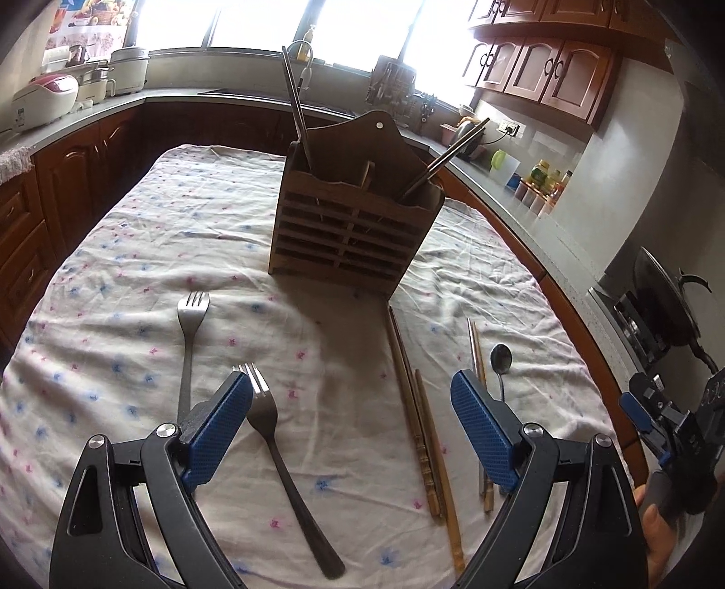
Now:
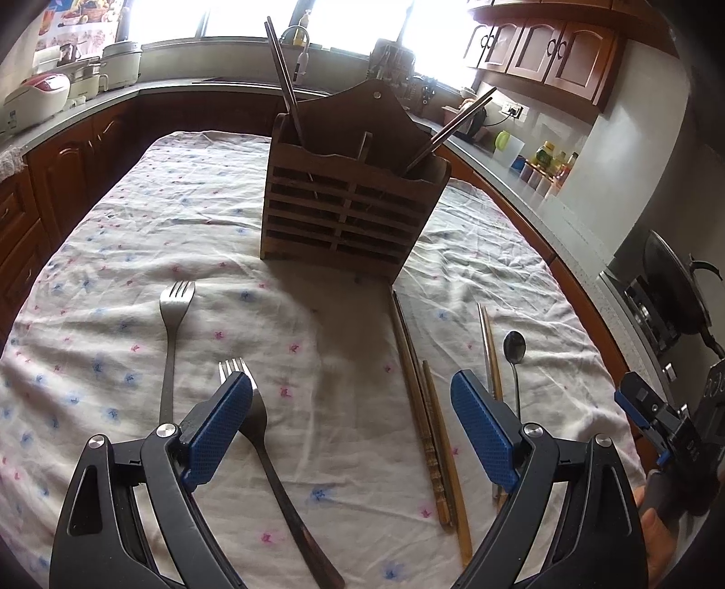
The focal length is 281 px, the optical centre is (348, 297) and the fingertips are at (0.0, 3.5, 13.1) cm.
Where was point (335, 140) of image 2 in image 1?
[340, 167]
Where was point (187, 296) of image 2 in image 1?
[203, 306]
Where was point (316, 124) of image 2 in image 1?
[324, 152]
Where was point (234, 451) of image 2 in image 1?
[246, 445]
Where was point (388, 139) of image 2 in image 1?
[388, 168]
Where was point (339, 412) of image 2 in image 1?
[341, 412]
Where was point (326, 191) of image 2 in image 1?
[331, 214]
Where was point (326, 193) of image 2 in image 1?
[331, 217]
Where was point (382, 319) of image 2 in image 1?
[379, 331]
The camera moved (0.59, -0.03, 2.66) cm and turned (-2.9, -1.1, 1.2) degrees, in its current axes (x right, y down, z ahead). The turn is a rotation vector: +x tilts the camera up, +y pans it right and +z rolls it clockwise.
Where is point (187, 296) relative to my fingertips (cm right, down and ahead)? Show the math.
Match in image 1: (203, 306)
Lens distortion: too large to triangulate
Depth by eye ~ 19.9 cm
Right of the camera ~ -13.0 cm
Down from the camera ~ -0.1 cm
Offset = (right, down, depth) - fingertips = (-13.0, -0.1, 19.9) - (0.0, 3.5, 13.1) = (-13.0, -3.6, 6.8) cm
Between the fingers? no
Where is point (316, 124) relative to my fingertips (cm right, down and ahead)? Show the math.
Match in image 1: (324, 152)
Lens distortion: noticeable, but triangulation still works here
Corrected for the turn = (324, 152) rotated by (2.9, 1.1, -1.2) degrees = (326, 134)
Shift in x = 326 - 316 = 10 px
Pixels from centre = 326 - 348 = -22 px
Depth = (focal length * move right - pixels from centre * move ahead) / shift = (281 * 0.59 - (-22) * 2.66) / 10 = (165.79 - (-58.52)) / 10 = 224.31 / 10 = 22.4 cm
Right of the camera ~ -3.0 cm
Down from the camera ~ -16.1 cm
Offset = (right, down, depth) - fingertips = (-3.0, -16.1, 22.4) - (0.0, 3.5, 13.1) = (-3.0, -19.6, 9.3) cm
Between the fingers? no
